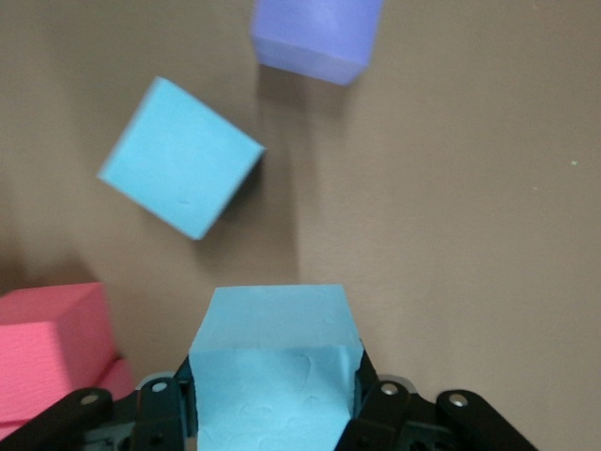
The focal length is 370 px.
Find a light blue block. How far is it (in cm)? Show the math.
Position in the image: (180, 160)
Edges: (128, 125), (232, 194)
Span in pixels = √((232 − 128)² + (194 − 125)²) = 125 px
Real span ≈ 6.1 cm
Depth = focal length × real span ÷ span in pixels = 370 × 6.1 ÷ 125 = 18.1 cm
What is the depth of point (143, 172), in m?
0.186
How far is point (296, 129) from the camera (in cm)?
24.3
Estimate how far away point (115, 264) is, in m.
0.254
